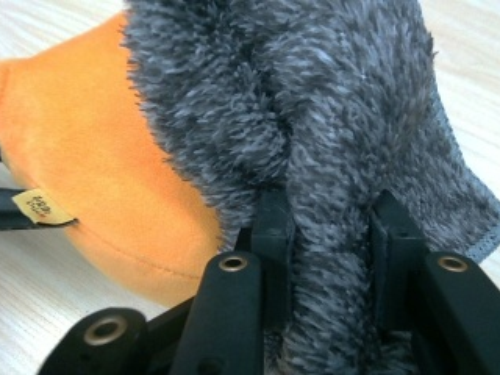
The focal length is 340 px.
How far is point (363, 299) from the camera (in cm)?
7.9
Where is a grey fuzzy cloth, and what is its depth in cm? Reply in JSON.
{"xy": [285, 83], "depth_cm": 8.2}
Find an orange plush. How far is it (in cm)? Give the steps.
Pixel: (50, 102)
Edges: (39, 55), (150, 297)
Size in the image = √((150 − 39)² + (297 − 55)²) = 266 px
Actual size ≈ 10.7 cm
Distance = focal length × actual size / size in the image = 340 × 10.7 / 266 = 13.7 cm
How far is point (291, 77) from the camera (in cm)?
8.1
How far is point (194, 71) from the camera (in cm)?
7.9
